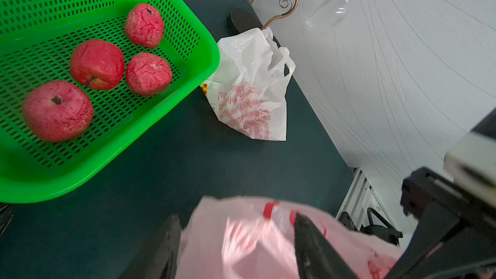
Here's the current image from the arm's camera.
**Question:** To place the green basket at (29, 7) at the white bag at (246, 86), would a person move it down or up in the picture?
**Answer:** down

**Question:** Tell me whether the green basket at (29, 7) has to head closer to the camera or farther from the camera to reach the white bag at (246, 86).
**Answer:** farther

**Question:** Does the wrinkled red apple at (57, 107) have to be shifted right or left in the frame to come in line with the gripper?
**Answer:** right

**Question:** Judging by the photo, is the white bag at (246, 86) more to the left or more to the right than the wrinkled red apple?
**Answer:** right

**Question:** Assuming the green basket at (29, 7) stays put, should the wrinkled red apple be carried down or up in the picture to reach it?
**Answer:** up

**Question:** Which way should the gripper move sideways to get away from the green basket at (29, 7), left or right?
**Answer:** right

